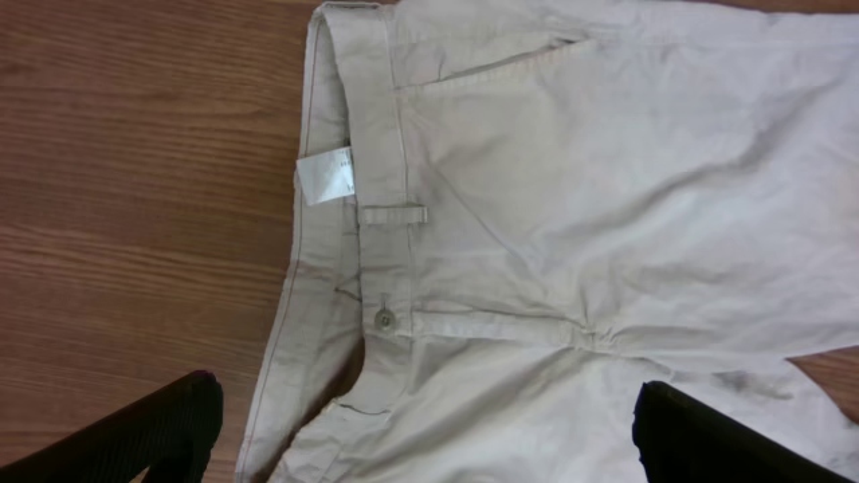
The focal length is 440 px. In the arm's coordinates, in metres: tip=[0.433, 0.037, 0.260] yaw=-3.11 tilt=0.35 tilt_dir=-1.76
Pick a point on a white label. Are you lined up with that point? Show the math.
White label: pixel (326, 175)
Going straight down, the gripper lands at: (404, 247)
Offset right in the picture ~ -0.062 m
Offset up in the picture ~ 0.058 m
Picture right, in the arm's axes = (cos(yaw), sin(yaw)) = (cos(-3.11), sin(-3.11)) = (-1.000, -0.032)
Picture up, in the arm's axes = (-sin(yaw), cos(yaw)) = (0.032, -1.000)
Move = offset right * picture right + offset up * picture up = -0.062 * (-1.000, -0.032) + 0.058 * (0.032, -1.000) = (0.064, -0.056) m
New position = tip + move = (0.433, 0.037) + (0.064, -0.056) = (0.497, -0.019) m
Distance to move = sqrt(0.064**2 + (-0.056)**2) = 0.085 m
Lined up (within 0.02 m)? 0.085 >= 0.02, so no
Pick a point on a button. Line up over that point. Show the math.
Button: pixel (385, 321)
Going straight down, the gripper lands at: (404, 247)
Offset right in the picture ~ -0.016 m
Offset up in the picture ~ -0.063 m
Picture right, in the arm's axes = (cos(yaw), sin(yaw)) = (cos(-3.11), sin(-3.11)) = (-1.000, -0.032)
Picture up, in the arm's axes = (-sin(yaw), cos(yaw)) = (0.032, -1.000)
Move = offset right * picture right + offset up * picture up = -0.016 * (-1.000, -0.032) + (-0.063) * (0.032, -1.000) = (0.014, 0.064) m
New position = tip + move = (0.433, 0.037) + (0.014, 0.064) = (0.447, 0.101) m
Distance to move = sqrt(0.014**2 + 0.064**2) = 0.066 m
Lined up to begin with (within 0.02 m)? 0.066 >= 0.02, so no
